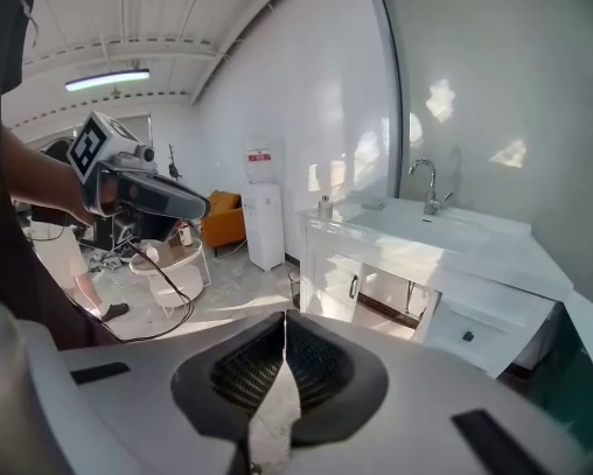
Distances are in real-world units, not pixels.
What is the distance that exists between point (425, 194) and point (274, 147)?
48.81 inches

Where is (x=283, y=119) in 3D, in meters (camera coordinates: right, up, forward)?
(-0.108, 1.002, 1.313)

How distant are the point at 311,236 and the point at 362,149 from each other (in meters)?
0.61

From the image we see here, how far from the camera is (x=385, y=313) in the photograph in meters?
1.00

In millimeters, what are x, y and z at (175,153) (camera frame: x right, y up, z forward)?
(-2513, 1723, 2972)

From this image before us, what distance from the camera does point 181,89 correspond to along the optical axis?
8.020 feet

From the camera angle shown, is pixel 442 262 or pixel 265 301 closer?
pixel 442 262

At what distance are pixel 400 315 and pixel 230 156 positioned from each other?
2.60m

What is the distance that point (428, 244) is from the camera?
0.43 m

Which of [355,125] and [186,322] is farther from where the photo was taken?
[186,322]

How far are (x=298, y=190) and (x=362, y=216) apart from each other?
2.503 feet

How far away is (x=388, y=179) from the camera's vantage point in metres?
0.89

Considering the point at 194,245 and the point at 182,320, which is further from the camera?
the point at 194,245

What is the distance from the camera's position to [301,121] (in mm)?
1182

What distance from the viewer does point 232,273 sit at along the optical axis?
5.550 feet

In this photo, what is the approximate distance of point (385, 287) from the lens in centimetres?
104.3

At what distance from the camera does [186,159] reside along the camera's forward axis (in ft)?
10.32
